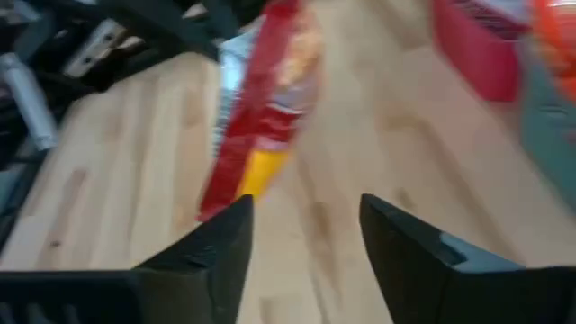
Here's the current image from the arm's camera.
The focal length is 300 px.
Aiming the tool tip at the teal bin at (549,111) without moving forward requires 0.136 meters to the right and 0.025 meters up.
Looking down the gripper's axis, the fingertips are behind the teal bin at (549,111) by 0.068 meters.
